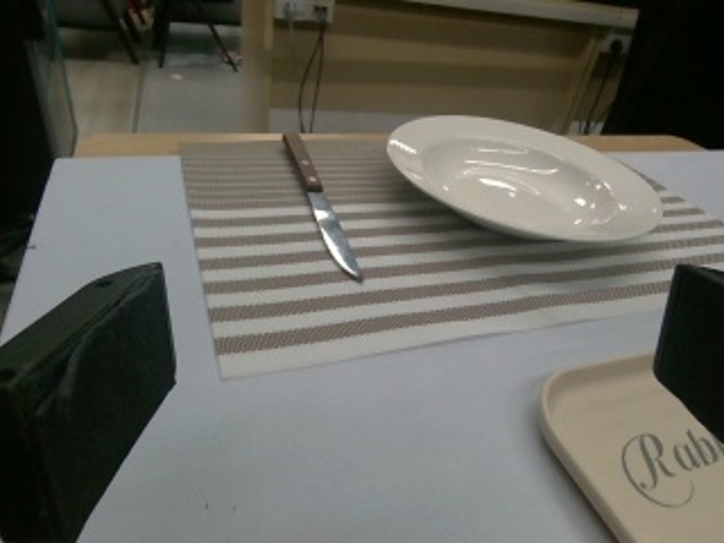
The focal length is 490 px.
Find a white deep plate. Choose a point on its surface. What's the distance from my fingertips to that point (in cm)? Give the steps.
Where the fingertips would meet: pixel (405, 280), depth ~ 11.2 cm
White deep plate: pixel (523, 179), depth ~ 43.3 cm
Ahead = object depth - fingertip depth = 43.3 - 11.2 = 32.1 cm
Right of the fingertips ~ 13.3 cm
Down from the fingertips ~ -8.3 cm
Distance = sqrt(ahead**2 + right**2 + down**2) = sqrt(32.1**2 + 13.3**2 + (-8.3)**2) = 35.7 cm
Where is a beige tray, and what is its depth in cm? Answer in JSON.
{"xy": [673, 492], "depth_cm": 20.3}
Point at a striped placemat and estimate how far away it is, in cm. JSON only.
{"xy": [462, 281], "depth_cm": 30.9}
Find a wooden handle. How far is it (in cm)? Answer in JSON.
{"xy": [297, 150], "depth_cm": 41.4}
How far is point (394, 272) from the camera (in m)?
0.305
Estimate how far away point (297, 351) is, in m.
0.240
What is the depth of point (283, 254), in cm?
30.4
